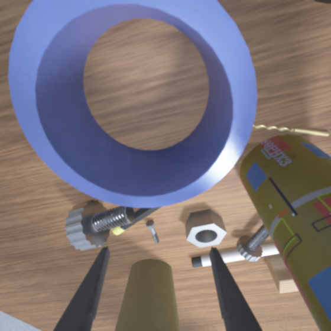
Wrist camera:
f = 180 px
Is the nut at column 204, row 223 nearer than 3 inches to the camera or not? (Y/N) N
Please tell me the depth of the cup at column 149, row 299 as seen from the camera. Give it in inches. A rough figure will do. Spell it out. Seven inches
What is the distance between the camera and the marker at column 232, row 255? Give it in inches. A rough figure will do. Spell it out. Eight inches
